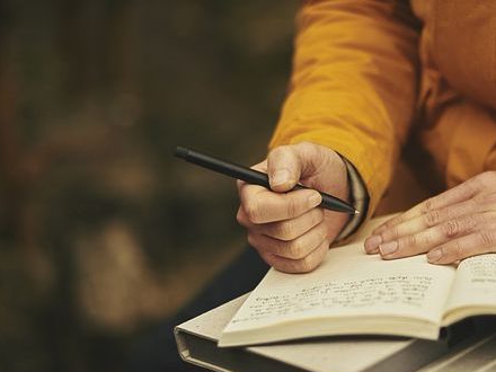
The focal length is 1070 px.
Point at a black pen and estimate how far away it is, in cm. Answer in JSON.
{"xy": [253, 176], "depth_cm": 74.5}
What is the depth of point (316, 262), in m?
0.761
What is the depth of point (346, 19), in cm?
92.6
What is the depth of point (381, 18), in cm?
93.4
